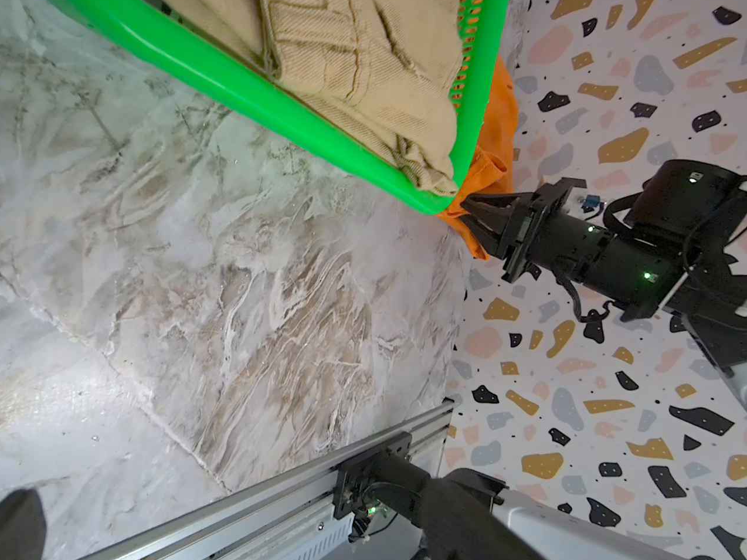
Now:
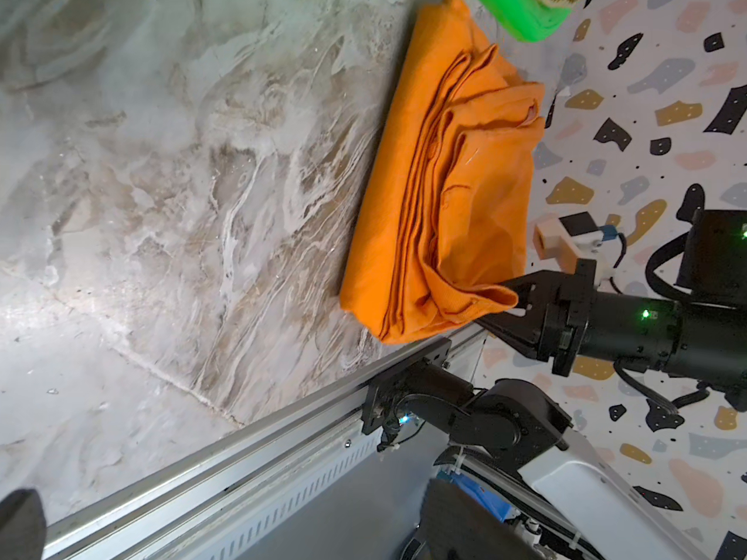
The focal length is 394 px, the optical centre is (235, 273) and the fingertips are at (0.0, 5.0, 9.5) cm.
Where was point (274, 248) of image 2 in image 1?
[261, 340]
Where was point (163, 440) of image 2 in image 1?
[167, 495]
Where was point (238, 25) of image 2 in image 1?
[244, 191]
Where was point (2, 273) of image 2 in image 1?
[81, 344]
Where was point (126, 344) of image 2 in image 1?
[150, 406]
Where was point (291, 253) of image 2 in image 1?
[274, 344]
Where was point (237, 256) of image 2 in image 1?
[234, 344]
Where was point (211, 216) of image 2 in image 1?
[218, 313]
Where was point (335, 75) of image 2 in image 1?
[307, 221]
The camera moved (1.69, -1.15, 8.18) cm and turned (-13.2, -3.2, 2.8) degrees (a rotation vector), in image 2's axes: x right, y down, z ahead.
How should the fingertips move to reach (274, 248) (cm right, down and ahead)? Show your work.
Match in image 1: (261, 340)
Lens distortion: small
Corrected for the turn = (261, 340) rotated by (13.2, 3.2, -2.8) degrees = (284, 247)
Parallax in x = 284 - 274 = 10 px
Pixels from centre = 284 - 235 = 49 px
Depth = (focal length * move right - pixels from centre * move ahead) / parallax = (394 * 1.69 - 49 * 8.18) / 10 = (665.86 - 400.82) / 10 = 265.04 / 10 = 26.5 cm
Right of the camera ~ 2.6 cm
Down from the camera ~ -1.5 cm
Offset = (right, down, depth) - fingertips = (2.6, -1.5, 26.5) - (0.0, 5.0, 9.5) = (2.6, -6.5, 17.0) cm
Between the fingers? no
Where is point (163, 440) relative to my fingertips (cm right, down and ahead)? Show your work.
Match in image 1: (167, 495)
Lens distortion: small, but non-square pixels can throw off triangulation
Depth ~ 25.0 cm
Right of the camera ~ -4.5 cm
Down from the camera ~ 9.9 cm
Offset = (right, down, depth) - fingertips = (-4.5, 9.9, 25.0) - (0.0, 5.0, 9.5) = (-4.5, 4.9, 15.5) cm
Between the fingers? no
